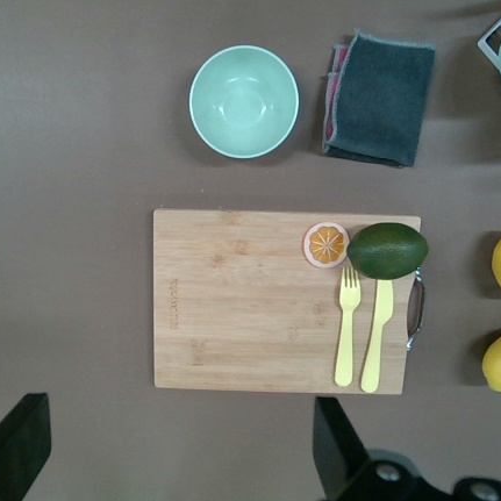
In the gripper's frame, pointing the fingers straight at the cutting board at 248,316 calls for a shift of 5.6 cm right and 8.2 cm down.
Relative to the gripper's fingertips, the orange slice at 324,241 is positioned 14.9 cm right, 1.7 cm up and 39.3 cm forward.
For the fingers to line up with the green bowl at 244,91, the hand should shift 4.9 cm right.
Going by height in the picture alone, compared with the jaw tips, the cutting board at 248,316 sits higher.
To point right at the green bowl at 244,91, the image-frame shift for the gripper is up.
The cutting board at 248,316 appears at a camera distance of 57.8 cm.
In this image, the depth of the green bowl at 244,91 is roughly 53.0 cm.
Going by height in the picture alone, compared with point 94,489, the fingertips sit higher.
